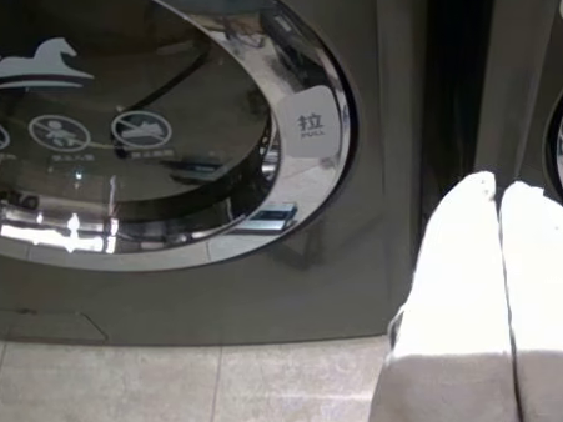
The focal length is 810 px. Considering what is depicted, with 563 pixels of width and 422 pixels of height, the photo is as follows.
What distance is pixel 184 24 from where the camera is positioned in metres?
0.665

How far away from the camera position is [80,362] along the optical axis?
128.3cm

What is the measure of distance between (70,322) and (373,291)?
0.421 meters

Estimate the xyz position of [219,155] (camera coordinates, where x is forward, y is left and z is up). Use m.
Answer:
(0.820, 0.056, 0.053)

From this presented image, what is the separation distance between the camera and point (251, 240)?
930 mm

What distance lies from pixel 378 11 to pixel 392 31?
28mm

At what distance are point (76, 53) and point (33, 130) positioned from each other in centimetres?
11.9

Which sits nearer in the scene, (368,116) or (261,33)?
(261,33)

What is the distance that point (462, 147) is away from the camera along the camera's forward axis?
0.847m

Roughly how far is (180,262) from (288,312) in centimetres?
21.9

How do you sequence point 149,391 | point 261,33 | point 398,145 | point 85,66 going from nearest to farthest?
point 261,33, point 85,66, point 398,145, point 149,391

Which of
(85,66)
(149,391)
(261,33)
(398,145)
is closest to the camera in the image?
(261,33)

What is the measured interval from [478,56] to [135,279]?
52.5 centimetres

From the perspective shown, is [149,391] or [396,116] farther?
[149,391]

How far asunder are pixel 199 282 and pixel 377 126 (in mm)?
386

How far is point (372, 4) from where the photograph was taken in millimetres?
630

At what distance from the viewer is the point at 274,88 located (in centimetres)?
71.4

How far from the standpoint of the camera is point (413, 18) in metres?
0.655

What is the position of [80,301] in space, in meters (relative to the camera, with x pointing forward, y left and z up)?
(1.116, 0.253, -0.118)

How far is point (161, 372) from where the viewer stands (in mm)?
1258

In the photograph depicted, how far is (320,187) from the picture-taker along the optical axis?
2.770 ft

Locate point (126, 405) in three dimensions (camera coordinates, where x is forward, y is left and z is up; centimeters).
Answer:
(124.1, 22.0, -28.4)

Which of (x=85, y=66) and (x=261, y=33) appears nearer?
(x=261, y=33)
